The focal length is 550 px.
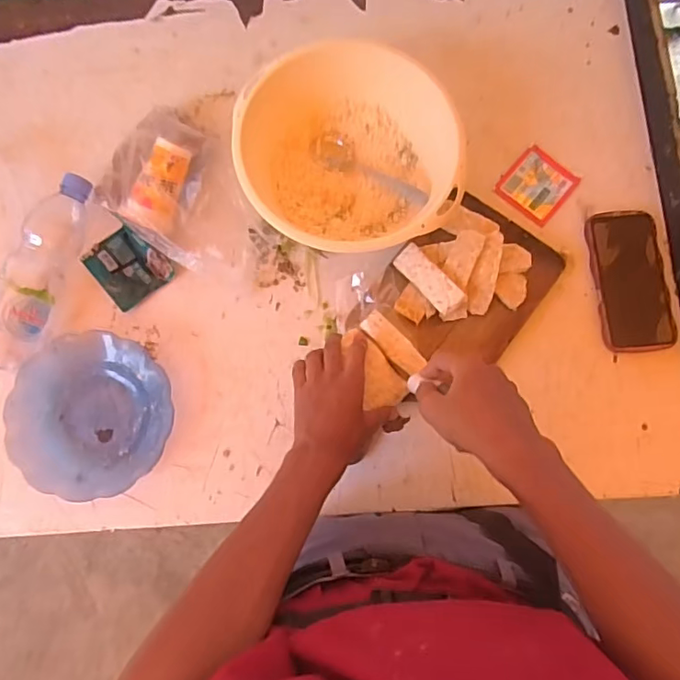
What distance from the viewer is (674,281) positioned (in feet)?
2.146

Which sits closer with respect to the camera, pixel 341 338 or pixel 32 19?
pixel 341 338

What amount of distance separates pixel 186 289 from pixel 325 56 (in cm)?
32.5

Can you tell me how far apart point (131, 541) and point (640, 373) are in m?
1.163

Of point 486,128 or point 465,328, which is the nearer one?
point 465,328

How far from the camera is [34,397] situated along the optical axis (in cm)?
63.1

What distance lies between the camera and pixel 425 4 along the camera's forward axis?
0.737m

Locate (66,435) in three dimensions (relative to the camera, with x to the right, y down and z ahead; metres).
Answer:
(-0.316, 0.110, 0.636)

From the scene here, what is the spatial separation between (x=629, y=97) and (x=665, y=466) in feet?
1.509

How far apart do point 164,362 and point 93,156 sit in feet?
0.930

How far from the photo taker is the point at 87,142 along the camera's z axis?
706mm

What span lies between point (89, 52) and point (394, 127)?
0.427 metres

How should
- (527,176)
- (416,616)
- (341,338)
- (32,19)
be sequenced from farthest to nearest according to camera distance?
(32,19) → (527,176) → (341,338) → (416,616)

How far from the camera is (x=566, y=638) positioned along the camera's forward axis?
0.311m

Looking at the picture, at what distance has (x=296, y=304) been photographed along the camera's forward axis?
0.663m

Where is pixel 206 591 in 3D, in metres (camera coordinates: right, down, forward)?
(-0.087, 0.163, 0.357)

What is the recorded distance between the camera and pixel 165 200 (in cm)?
63.0

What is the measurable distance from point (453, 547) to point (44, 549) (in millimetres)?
1257

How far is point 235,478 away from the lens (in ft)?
2.074

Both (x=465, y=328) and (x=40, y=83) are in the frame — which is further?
(x=40, y=83)

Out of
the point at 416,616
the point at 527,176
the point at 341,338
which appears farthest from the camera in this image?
the point at 527,176

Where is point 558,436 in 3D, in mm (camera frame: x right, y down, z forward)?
(249, 110, 628)

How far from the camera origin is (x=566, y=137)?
0.702 meters
